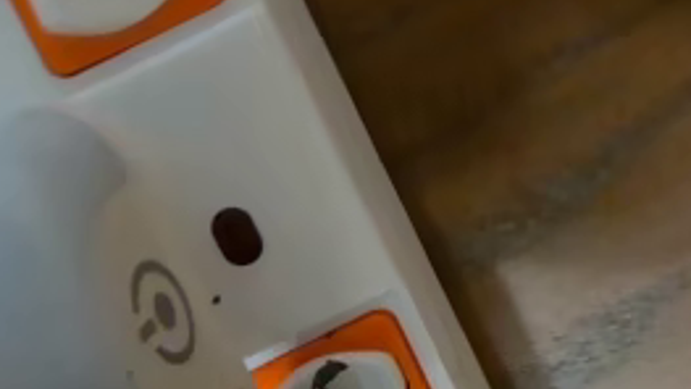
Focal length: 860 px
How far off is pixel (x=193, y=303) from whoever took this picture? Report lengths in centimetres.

I'd say 8.0 centimetres.

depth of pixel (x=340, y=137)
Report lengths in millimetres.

Roughly 99 millimetres.

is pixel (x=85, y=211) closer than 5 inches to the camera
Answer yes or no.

yes

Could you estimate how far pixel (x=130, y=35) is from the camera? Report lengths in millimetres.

It's 90 millimetres away.

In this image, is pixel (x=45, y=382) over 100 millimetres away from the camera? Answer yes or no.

no

